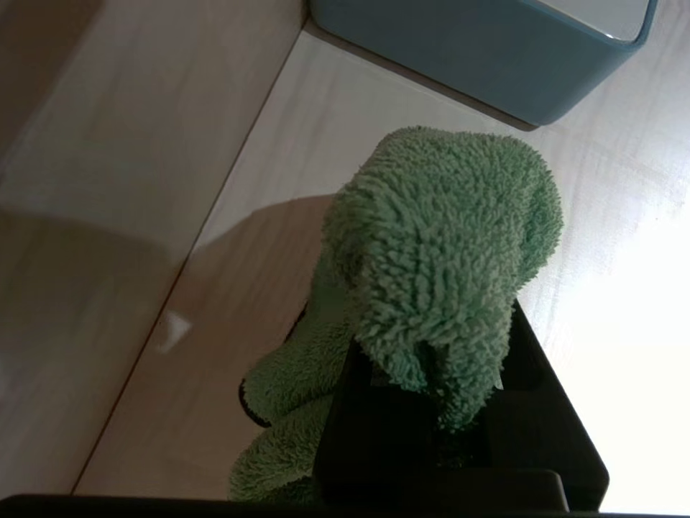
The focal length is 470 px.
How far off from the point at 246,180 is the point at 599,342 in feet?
0.747

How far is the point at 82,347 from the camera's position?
7.17 inches

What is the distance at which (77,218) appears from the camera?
14.7 centimetres

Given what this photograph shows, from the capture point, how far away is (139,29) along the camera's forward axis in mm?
140

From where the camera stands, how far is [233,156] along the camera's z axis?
26.1 centimetres

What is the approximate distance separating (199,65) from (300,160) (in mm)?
92

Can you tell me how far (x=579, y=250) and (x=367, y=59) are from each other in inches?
6.88

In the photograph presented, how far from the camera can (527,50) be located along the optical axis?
0.226 meters

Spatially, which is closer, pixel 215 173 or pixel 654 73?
pixel 215 173

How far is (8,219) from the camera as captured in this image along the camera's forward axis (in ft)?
0.390

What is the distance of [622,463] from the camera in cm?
25.6

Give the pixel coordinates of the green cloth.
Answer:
(433, 251)

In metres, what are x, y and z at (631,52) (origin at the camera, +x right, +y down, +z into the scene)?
(0.130, -0.094, 0.201)

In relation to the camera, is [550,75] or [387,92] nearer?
[550,75]

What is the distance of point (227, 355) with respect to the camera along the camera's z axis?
0.811 ft

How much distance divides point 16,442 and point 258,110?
0.619 ft

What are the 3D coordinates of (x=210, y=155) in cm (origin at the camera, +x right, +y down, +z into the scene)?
(-6.3, -4.9, 22.9)

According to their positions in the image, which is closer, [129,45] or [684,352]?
[129,45]
